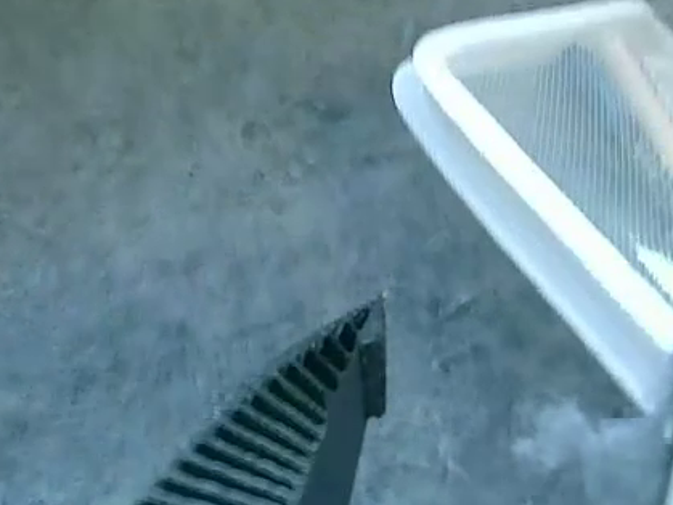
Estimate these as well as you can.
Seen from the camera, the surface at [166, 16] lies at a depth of 0.32 m.
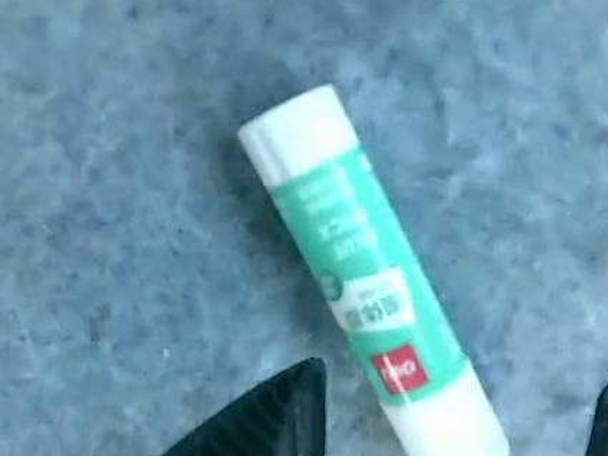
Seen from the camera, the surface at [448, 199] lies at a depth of 0.13 m.
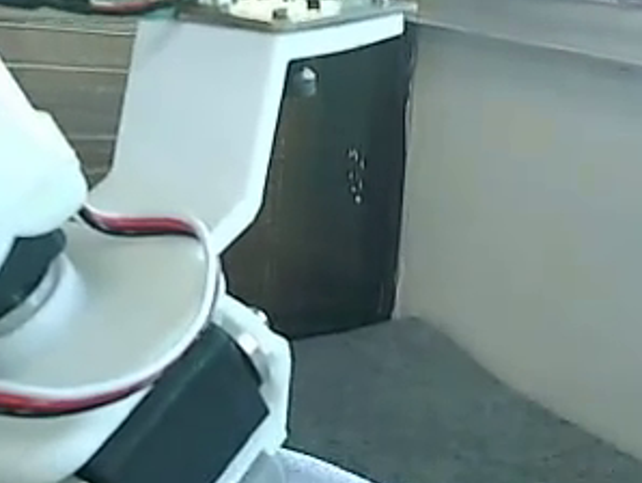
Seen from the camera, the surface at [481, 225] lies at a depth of 0.70 m.
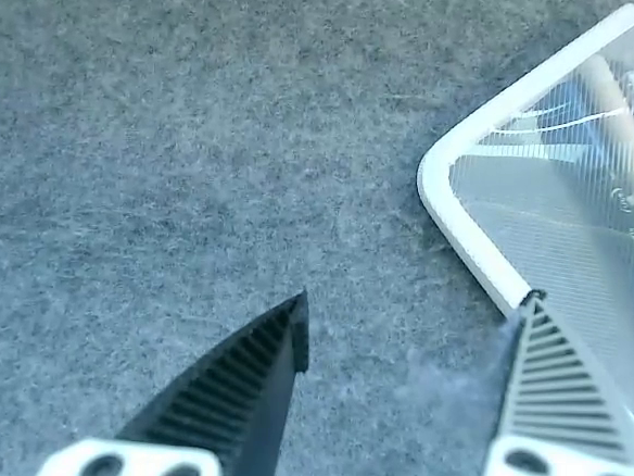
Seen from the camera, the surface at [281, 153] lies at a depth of 0.22 m.
